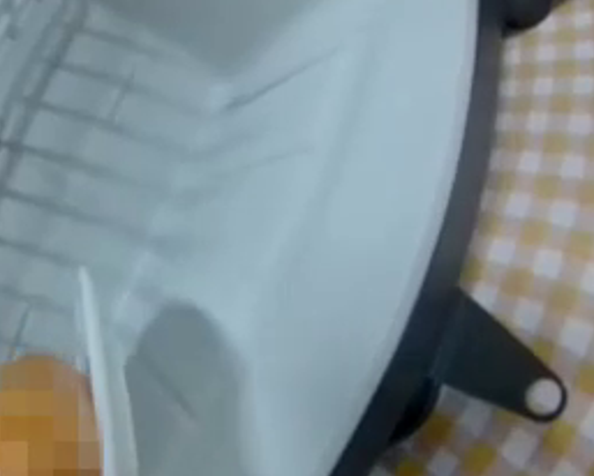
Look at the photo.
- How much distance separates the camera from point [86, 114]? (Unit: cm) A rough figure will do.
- 23 cm
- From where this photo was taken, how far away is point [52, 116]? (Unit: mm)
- 213 mm
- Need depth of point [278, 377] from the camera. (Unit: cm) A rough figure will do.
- 12 cm
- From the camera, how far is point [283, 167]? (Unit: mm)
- 180 mm
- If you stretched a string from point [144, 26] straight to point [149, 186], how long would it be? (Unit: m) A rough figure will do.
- 0.13 m
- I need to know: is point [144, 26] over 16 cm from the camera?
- Yep
